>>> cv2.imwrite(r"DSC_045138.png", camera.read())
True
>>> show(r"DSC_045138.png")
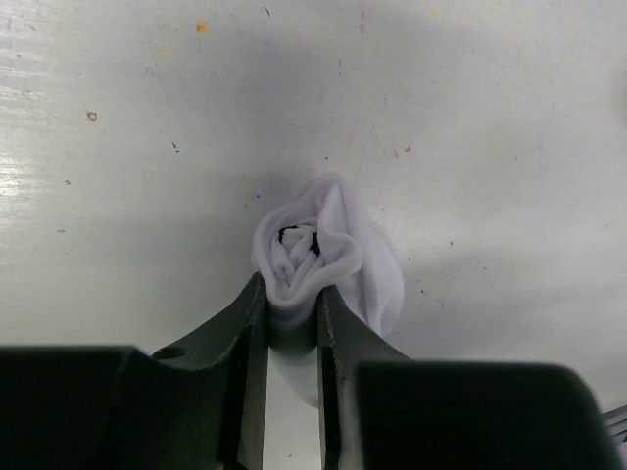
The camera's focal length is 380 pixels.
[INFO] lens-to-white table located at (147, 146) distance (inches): 5.0
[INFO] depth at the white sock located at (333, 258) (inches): 5.3
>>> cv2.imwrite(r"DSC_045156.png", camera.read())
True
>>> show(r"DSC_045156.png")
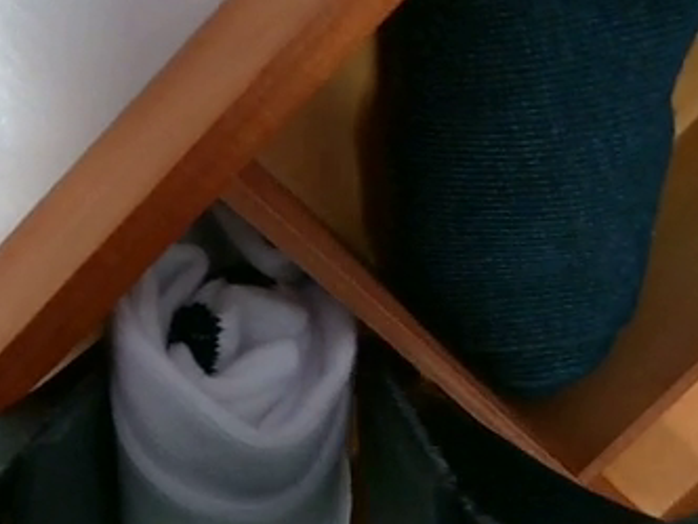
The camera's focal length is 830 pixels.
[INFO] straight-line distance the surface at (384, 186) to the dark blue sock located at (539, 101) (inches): 1.6
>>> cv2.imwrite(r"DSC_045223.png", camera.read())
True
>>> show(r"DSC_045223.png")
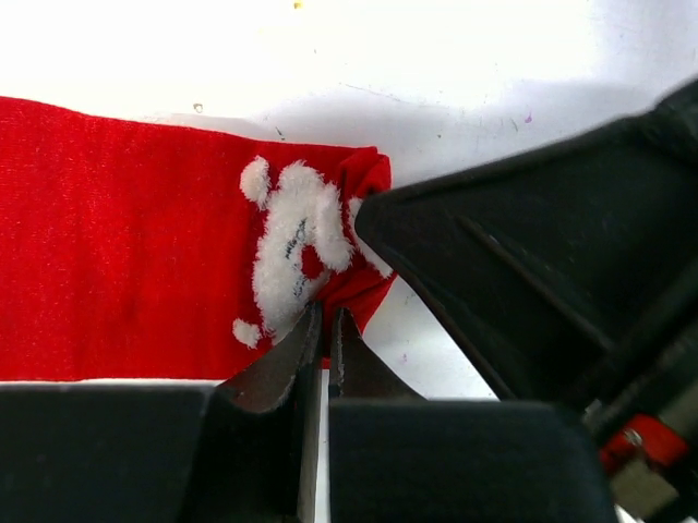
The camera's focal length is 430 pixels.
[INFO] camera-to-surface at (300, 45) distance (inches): 5.1
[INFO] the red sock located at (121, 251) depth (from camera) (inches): 5.0
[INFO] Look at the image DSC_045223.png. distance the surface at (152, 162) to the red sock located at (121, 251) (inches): 1.1
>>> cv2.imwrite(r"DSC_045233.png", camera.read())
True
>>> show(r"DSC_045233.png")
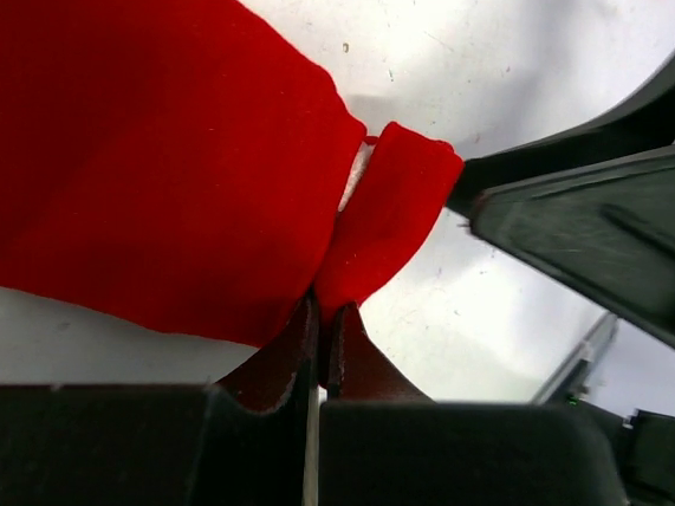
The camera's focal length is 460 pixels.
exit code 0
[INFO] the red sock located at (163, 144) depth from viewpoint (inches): 4.0
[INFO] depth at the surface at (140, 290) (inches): 4.3
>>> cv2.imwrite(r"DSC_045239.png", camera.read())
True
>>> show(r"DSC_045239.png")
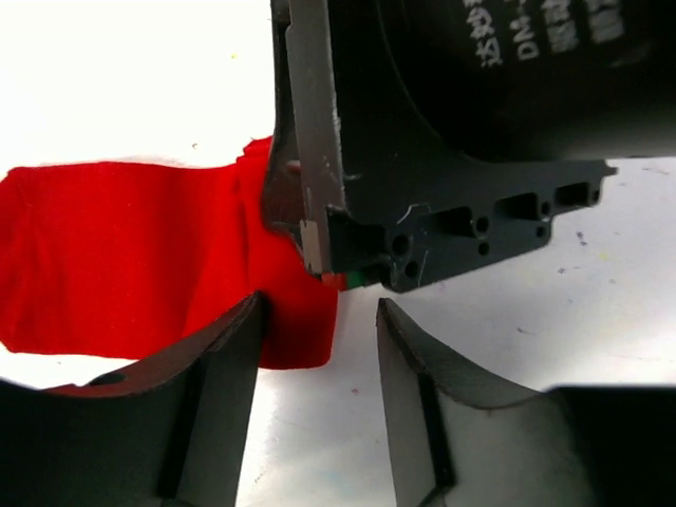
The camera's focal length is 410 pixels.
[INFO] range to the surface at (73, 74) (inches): 7.2
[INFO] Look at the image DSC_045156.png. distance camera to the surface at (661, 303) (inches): 6.1
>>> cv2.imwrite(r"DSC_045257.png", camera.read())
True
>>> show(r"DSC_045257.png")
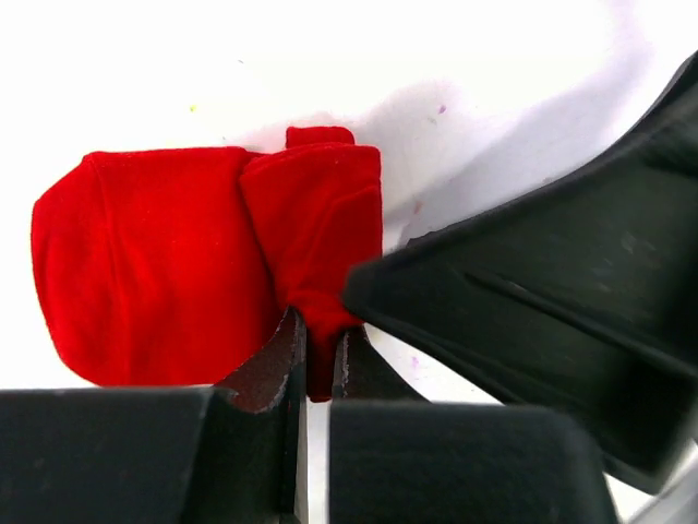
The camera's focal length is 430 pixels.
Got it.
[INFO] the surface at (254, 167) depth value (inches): 5.4
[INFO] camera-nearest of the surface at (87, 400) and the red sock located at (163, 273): surface at (87, 400)
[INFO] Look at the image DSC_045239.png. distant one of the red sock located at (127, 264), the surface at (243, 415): red sock located at (127, 264)
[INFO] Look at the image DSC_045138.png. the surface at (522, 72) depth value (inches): 7.1
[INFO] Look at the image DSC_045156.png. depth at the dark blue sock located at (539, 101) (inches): 5.0
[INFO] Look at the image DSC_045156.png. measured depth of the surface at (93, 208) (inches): 4.5
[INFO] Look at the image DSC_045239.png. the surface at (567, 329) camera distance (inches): 6.9
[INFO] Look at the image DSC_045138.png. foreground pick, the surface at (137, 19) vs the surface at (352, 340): surface at (352, 340)
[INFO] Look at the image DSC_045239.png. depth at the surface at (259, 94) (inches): 7.1
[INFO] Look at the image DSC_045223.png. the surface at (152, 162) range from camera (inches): 4.9
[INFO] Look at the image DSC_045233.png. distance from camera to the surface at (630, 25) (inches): 14.6
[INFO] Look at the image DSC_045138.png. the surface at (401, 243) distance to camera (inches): 7.7
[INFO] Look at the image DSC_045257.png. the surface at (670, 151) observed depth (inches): 3.0
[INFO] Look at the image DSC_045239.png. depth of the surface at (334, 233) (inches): 2.8
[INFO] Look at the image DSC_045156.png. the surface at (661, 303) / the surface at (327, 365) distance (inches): 2.7
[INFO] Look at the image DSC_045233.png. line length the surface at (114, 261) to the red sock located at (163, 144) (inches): 1.1
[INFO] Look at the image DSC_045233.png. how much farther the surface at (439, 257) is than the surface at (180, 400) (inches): 7.6
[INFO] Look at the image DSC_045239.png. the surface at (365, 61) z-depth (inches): 2.4
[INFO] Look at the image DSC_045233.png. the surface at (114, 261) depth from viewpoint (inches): 4.0
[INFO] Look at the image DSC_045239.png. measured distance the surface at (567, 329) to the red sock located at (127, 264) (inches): 7.4
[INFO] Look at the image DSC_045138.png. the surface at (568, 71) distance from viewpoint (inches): 7.5
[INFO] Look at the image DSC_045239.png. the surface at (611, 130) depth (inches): 2.0
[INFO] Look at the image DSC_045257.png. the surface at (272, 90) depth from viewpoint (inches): 5.8
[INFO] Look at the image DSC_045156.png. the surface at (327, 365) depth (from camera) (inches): 4.8
